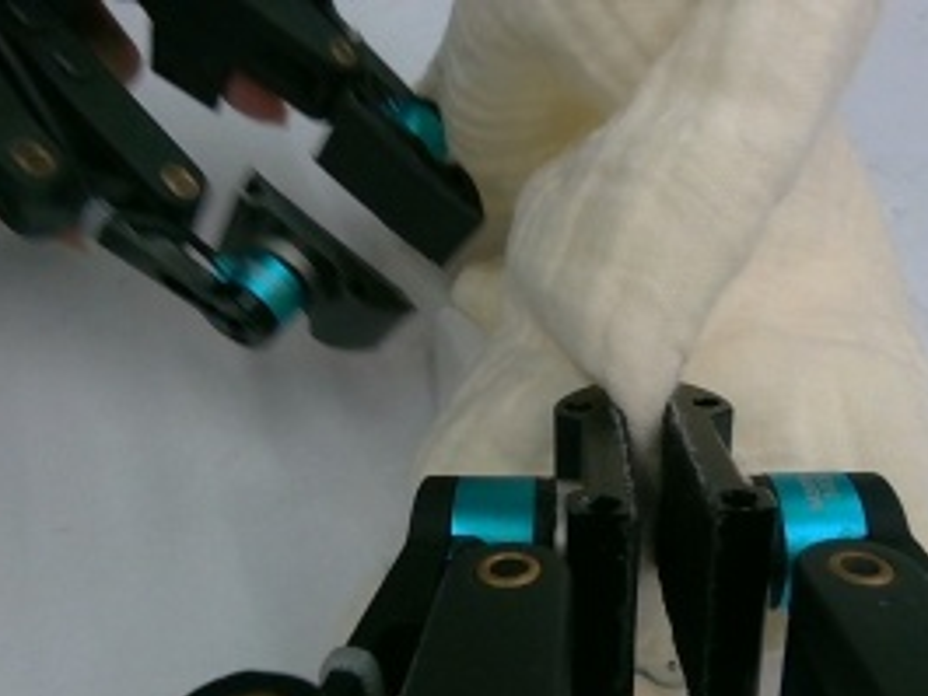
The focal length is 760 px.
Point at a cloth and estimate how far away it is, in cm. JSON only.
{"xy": [684, 260], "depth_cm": 10.1}
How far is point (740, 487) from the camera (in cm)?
8.0
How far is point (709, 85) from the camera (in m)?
0.094
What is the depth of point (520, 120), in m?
0.163
